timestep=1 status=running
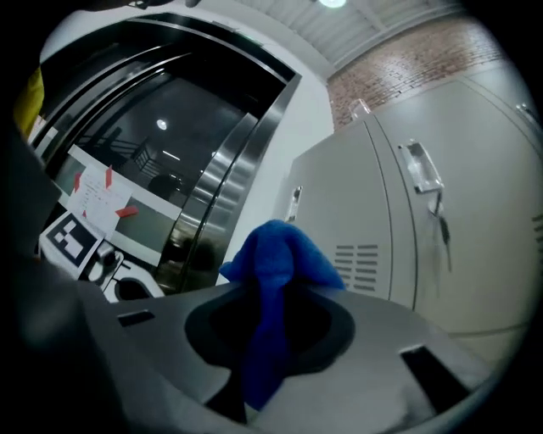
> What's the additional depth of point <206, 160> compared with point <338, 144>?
Approximately 8.9 inches
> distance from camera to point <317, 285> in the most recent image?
Approximately 3.3 inches
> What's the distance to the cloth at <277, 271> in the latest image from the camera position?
Approximately 3.5 inches
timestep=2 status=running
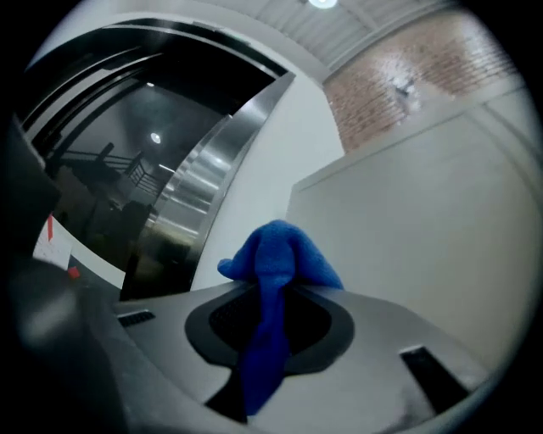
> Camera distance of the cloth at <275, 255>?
Approximately 3.7 inches
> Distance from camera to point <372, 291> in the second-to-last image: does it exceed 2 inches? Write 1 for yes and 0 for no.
1
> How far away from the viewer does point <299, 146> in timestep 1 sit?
Approximately 23.7 inches
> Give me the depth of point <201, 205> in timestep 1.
Approximately 18.9 inches
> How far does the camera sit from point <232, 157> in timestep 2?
Approximately 8.8 inches
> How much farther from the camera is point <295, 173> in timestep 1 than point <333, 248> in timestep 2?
11.8 inches
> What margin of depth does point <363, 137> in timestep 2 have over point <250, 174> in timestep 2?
Approximately 15.2 inches
